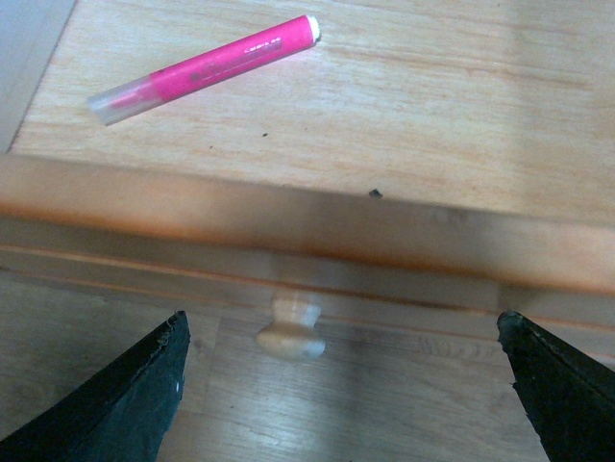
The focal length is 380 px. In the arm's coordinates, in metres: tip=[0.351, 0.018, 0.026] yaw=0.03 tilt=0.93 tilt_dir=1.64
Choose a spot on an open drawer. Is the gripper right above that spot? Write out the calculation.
Open drawer: pixel (289, 226)
Where the gripper would land: (335, 340)
Gap right in the image ≈ -0.011 m
Gap up in the image ≈ 0.012 m
Image right, in the arm's axes = (cos(yaw), sin(yaw)) = (cos(0.03), sin(0.03)) = (1.000, 0.030)
Image up, in the arm's axes = (-sin(yaw), cos(yaw)) = (-0.030, 1.000)
Move = gap right · image right + gap up · image up = -0.011 · (1.000, 0.030) + 0.012 · (-0.030, 1.000) = (-0.011, 0.012) m
New position = tip + move = (0.351, 0.018) + (-0.011, 0.012) = (0.340, 0.030) m
Length of the move = √((-0.011)² + 0.012²) = 0.016 m
Lined up (within 0.02 m)? 0.016 < 0.02, so yes
